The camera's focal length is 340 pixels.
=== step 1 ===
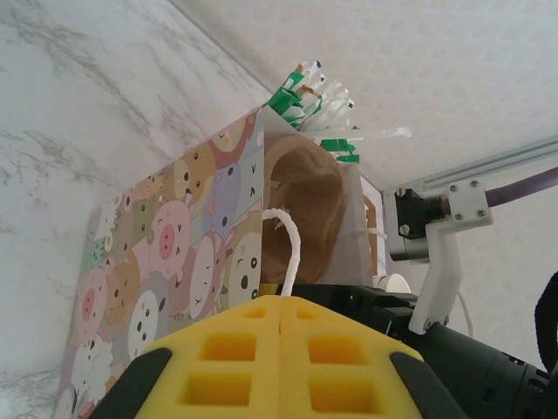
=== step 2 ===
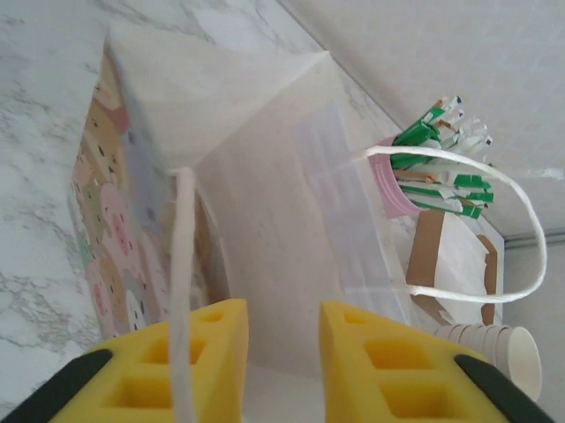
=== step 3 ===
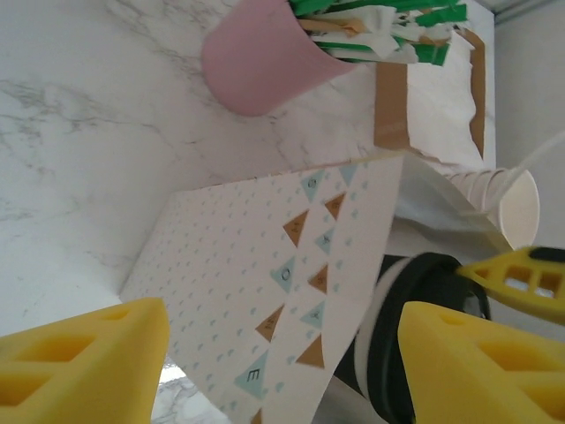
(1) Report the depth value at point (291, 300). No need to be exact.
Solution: 6 inches
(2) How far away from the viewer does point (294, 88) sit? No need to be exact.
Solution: 12 inches
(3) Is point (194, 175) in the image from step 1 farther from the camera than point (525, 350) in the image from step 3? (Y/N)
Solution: Y
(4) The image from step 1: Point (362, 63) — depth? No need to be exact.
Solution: 26 inches
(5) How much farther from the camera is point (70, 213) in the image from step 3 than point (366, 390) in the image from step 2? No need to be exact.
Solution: 10 inches
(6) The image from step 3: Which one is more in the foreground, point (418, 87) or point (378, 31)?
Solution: point (378, 31)
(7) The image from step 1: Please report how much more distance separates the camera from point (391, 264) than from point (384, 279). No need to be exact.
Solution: 19 inches
